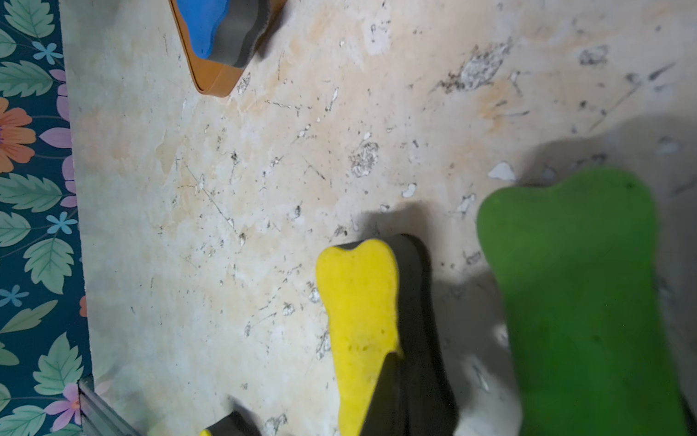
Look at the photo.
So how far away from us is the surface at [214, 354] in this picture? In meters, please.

0.237

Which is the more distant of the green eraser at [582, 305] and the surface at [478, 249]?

surface at [478, 249]

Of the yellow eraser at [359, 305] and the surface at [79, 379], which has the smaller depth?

yellow eraser at [359, 305]

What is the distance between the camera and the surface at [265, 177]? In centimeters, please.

17.5

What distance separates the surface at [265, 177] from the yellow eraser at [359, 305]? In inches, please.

4.0

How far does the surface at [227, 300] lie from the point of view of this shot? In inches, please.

8.6

